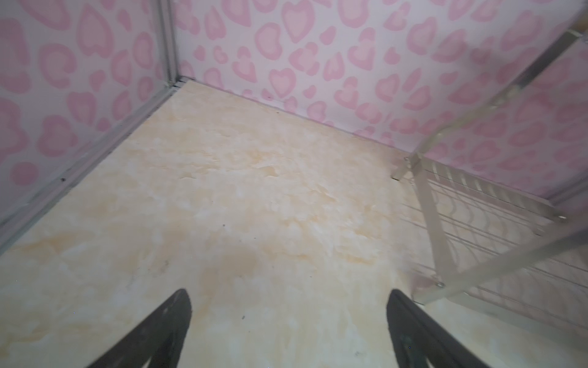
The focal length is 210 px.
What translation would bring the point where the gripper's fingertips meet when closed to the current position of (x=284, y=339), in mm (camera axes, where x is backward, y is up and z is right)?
(-150, -124, -4)

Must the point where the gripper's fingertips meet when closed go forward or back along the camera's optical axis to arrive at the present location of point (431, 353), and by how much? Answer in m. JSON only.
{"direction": "back", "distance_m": 0.029}

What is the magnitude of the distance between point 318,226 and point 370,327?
151mm

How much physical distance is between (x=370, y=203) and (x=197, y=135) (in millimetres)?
381

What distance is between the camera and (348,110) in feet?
1.888

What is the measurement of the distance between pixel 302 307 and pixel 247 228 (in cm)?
13.1

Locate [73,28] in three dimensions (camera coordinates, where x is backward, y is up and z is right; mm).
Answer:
(-321, 227, -334)

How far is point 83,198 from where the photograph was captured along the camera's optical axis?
28.8cm

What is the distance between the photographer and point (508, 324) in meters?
0.340

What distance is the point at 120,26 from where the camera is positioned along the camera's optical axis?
0.395 metres

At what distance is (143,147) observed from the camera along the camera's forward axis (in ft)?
1.219

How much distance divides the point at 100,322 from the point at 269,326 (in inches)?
6.98

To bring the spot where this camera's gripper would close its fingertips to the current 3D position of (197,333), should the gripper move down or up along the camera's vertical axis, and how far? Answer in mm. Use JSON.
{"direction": "down", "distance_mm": 106}

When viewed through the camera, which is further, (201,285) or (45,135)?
(45,135)

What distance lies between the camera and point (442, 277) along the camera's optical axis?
29.5 centimetres

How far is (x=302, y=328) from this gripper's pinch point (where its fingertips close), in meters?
0.203

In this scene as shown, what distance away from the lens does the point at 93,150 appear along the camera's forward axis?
0.389 metres

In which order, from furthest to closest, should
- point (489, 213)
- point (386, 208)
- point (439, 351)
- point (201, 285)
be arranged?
point (489, 213)
point (386, 208)
point (201, 285)
point (439, 351)

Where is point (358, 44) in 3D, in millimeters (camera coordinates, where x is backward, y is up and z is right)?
(-471, 298, 164)

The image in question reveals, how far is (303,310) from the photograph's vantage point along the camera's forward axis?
271 mm

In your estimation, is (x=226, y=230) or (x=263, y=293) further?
(x=226, y=230)

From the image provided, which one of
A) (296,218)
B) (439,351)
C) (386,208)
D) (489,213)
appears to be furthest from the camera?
(489,213)

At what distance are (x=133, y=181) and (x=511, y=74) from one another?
799mm

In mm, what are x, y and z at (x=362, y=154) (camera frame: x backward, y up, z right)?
(-532, 71, 195)

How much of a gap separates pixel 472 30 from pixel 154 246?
695 mm

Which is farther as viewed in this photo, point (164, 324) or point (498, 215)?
point (498, 215)

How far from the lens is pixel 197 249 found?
285 millimetres
